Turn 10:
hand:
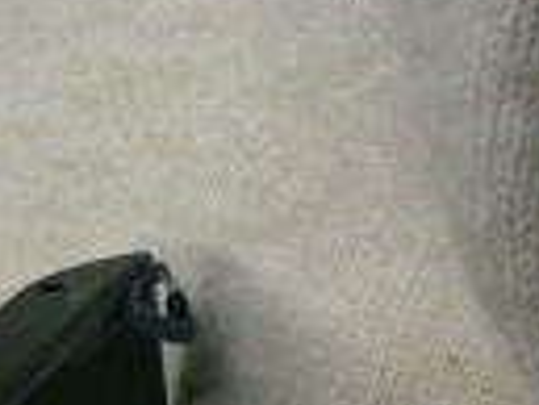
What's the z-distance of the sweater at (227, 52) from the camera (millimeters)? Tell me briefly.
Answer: About 104 mm from the camera.
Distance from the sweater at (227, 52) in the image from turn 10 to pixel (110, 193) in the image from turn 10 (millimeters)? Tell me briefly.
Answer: Somewhere around 23 mm.
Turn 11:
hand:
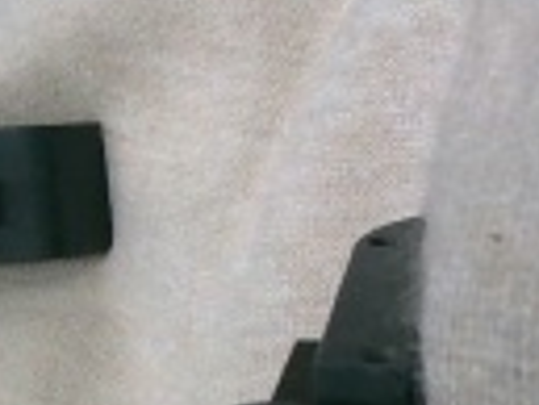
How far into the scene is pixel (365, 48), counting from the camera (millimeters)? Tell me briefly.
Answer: About 136 mm from the camera.
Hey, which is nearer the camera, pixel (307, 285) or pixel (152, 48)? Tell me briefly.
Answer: Pixel (307, 285).
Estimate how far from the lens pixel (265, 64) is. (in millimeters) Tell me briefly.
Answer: 157 mm or so.
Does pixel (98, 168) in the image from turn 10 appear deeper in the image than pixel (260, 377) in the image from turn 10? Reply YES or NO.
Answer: YES
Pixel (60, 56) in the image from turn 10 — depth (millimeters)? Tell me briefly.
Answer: About 127 mm.
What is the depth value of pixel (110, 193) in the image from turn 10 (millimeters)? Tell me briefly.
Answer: Estimated at 114 mm.
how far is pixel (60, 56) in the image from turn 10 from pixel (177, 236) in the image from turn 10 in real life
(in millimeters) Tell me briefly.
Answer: Best guess: 37 mm.
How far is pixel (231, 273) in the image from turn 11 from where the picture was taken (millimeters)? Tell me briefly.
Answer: It's roughly 158 mm from the lens.
